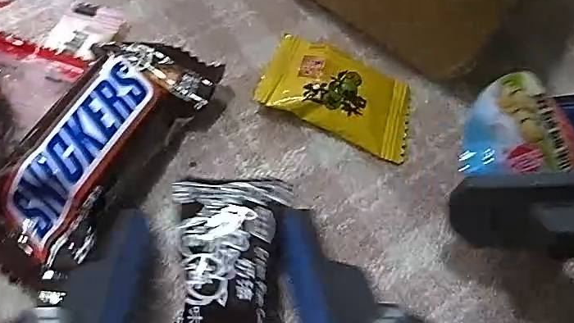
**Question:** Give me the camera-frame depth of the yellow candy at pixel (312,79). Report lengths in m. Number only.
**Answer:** 0.141

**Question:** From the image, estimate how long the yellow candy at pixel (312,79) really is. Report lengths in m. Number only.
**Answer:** 0.045

